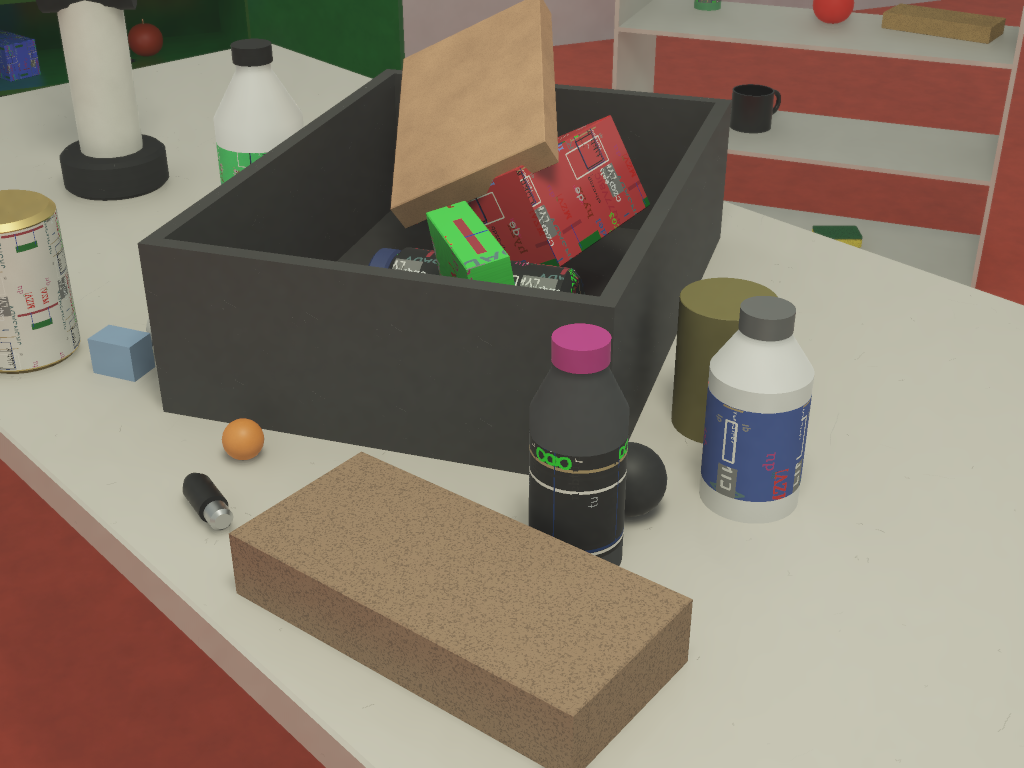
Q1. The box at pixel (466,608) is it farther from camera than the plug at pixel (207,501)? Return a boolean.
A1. False

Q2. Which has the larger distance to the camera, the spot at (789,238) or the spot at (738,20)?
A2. The spot at (738,20)

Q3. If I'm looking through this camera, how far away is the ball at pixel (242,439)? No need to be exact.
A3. 0.79 m

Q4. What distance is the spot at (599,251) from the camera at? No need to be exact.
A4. 1.07 m

